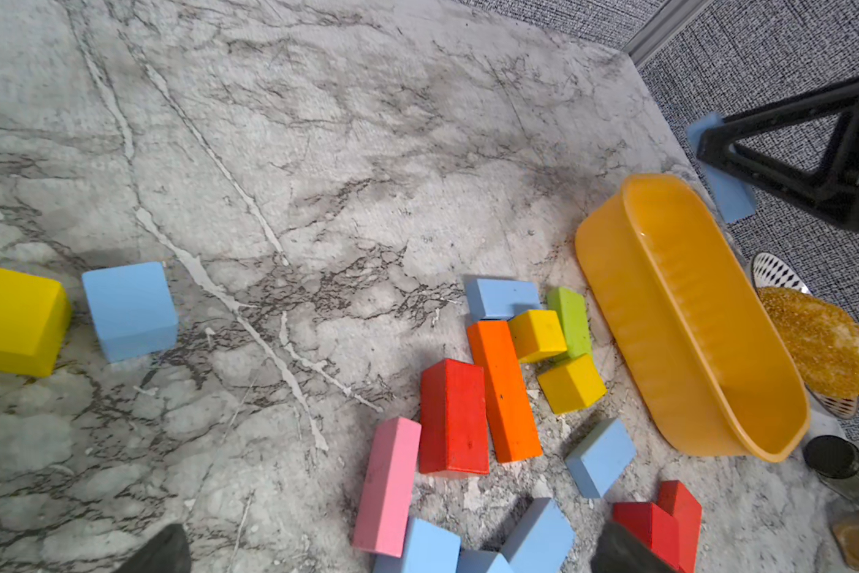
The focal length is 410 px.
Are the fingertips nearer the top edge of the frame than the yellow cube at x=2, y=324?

no

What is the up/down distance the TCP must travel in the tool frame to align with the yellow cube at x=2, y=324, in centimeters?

up by 1.6

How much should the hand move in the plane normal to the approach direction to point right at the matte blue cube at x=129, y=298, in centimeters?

left by 10.6, then up by 1.5

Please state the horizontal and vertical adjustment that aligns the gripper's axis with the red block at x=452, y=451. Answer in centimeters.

right by 3.5, then down by 7.3

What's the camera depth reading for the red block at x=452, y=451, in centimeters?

21.7

